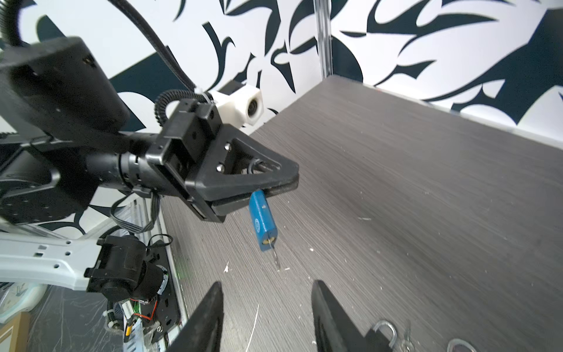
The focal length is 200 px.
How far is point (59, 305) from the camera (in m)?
0.475
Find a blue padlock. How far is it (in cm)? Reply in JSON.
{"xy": [261, 214], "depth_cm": 14.9}
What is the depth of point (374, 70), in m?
0.621
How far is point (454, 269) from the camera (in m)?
0.297
